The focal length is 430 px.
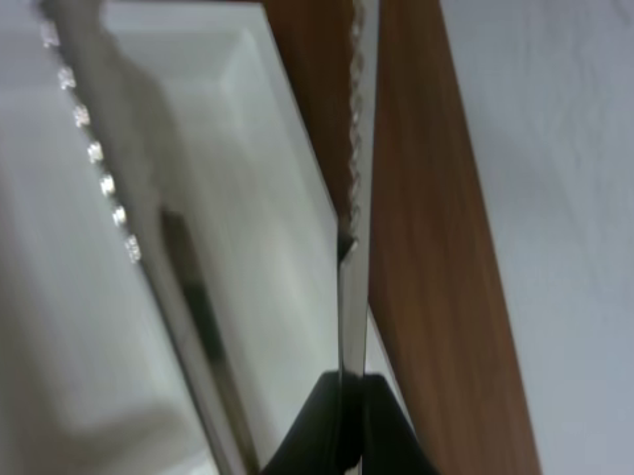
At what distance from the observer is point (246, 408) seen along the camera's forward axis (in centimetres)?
28.0

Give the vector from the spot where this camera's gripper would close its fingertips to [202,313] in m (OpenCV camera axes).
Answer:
(-0.081, 0.015, 0.191)

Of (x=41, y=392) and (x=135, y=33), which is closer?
(x=41, y=392)

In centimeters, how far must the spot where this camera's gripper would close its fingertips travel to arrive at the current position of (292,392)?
21.9

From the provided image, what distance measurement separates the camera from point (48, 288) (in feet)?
0.83

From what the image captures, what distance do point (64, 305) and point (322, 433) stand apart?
0.24 metres

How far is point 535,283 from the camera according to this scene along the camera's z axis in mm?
404

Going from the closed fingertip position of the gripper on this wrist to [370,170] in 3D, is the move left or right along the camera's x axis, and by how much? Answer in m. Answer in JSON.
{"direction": "right", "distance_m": 0.043}

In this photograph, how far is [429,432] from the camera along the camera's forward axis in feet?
1.14

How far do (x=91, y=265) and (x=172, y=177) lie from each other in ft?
0.25

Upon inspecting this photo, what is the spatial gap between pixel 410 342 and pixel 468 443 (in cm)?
10.4

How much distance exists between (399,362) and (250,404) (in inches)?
5.15

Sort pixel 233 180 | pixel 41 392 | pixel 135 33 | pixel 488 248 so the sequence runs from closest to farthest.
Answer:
pixel 41 392, pixel 135 33, pixel 233 180, pixel 488 248

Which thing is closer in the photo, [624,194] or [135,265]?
[135,265]

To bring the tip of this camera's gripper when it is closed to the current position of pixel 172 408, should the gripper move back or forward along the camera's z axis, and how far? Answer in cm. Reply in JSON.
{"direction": "forward", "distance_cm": 16.9}

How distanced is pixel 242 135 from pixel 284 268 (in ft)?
0.35

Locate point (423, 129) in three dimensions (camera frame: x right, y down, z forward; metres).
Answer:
(0.111, -0.112, 0.439)

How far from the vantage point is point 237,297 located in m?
0.30

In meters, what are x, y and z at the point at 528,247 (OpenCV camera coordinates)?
(0.212, 0.010, 0.412)

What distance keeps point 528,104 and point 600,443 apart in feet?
1.05

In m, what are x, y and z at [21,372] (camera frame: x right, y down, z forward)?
(-0.157, 0.072, 0.239)

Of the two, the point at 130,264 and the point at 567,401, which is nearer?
the point at 130,264

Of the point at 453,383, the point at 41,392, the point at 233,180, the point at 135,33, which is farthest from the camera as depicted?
the point at 453,383

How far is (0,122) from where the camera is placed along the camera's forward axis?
0.27 metres

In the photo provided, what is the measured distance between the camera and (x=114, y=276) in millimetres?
271

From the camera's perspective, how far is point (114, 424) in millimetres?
251

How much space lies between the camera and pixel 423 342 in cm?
36.7
